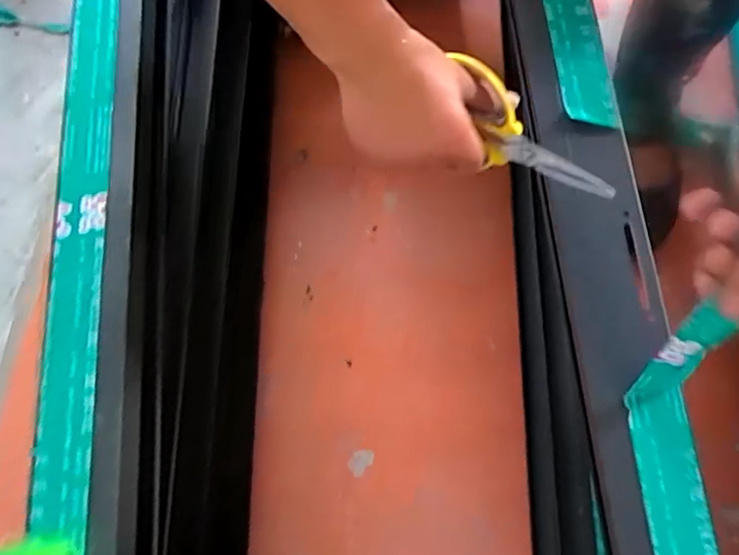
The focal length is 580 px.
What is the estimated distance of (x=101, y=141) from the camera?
53.5cm

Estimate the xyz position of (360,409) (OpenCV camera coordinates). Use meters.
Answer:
(-0.007, 0.166, 0.757)

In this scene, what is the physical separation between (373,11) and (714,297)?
25.8 cm

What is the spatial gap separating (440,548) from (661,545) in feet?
1.184

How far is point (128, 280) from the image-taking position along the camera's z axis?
19.55 inches

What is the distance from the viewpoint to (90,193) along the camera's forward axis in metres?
0.523

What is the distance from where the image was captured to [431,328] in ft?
2.518

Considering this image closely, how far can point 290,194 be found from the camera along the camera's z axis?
0.845 metres

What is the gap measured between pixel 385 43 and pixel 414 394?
49.2 centimetres

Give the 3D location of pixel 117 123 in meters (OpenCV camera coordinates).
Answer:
(-0.215, -0.136, 0.532)

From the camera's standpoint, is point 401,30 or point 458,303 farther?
point 458,303

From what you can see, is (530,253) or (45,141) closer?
(530,253)

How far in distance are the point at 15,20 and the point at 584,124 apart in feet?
3.290

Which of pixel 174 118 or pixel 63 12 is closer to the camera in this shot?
pixel 174 118

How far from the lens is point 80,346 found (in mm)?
486

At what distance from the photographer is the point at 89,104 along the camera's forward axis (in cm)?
54.9

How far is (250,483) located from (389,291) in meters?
0.290

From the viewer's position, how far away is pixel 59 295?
1.650 feet

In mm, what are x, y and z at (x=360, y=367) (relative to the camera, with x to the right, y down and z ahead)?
(-6, 115, 771)

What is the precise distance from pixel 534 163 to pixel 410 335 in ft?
1.302

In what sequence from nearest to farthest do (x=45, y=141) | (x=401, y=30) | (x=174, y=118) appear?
(x=401, y=30) < (x=174, y=118) < (x=45, y=141)

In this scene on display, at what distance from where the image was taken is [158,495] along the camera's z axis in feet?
1.685

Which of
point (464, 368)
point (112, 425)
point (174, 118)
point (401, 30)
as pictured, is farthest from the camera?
point (464, 368)
